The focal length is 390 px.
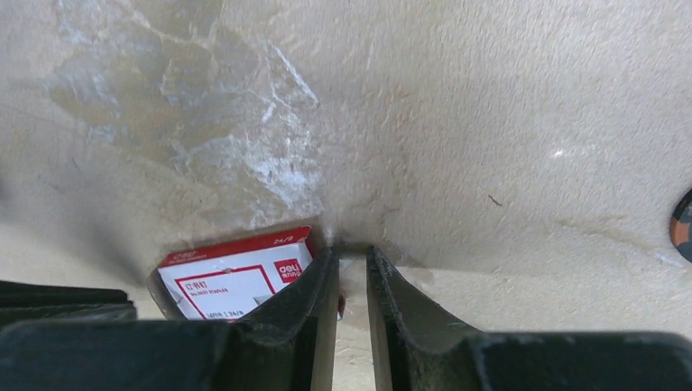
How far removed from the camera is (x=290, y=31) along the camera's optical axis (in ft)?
0.378

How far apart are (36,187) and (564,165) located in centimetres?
20.4

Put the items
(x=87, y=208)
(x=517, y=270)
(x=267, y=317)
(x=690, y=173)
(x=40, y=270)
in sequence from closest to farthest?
(x=267, y=317), (x=690, y=173), (x=517, y=270), (x=87, y=208), (x=40, y=270)

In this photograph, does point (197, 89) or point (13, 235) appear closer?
point (197, 89)

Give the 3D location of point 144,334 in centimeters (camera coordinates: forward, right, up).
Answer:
(3.4, -1.7, -1.2)

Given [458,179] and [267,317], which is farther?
[458,179]

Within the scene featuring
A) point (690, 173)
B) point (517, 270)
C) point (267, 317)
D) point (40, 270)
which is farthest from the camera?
point (40, 270)

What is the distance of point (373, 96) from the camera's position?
0.120 meters

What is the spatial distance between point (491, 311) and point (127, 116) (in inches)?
6.08

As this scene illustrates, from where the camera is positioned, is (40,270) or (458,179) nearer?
(458,179)

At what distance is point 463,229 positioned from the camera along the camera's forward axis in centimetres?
13.7

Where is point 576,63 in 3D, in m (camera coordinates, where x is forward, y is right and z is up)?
(0.104, 0.062, 0.036)

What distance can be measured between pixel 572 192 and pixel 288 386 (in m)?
0.108

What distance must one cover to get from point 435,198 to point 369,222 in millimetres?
26

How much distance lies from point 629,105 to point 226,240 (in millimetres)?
145

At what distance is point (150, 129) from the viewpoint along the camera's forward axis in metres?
0.141

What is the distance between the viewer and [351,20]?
0.110 meters

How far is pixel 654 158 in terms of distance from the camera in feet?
0.367

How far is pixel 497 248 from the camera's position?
0.451ft

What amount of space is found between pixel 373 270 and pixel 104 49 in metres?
0.113

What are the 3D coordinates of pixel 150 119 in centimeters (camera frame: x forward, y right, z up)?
(13.9, -6.9, 2.7)

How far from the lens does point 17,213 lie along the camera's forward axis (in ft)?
0.582

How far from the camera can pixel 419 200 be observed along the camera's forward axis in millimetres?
134
